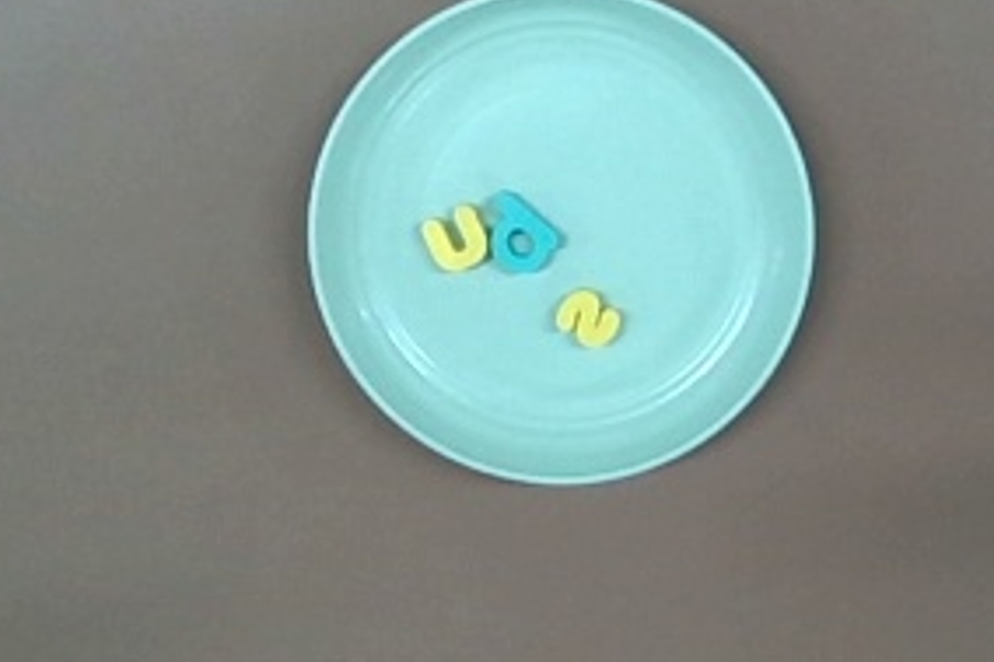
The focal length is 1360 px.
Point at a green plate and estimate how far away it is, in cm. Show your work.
Pixel: (393, 397)
Edges: (309, 234), (817, 234)
Size in the image = 817 − 309 = 508 px
Actual size ≈ 19.9 cm
Distance = focal length × actual size ÷ size in the image = 1360 × 19.9 ÷ 508 = 53.3 cm
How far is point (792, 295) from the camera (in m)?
0.54
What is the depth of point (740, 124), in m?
0.53
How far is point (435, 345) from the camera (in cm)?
55.7
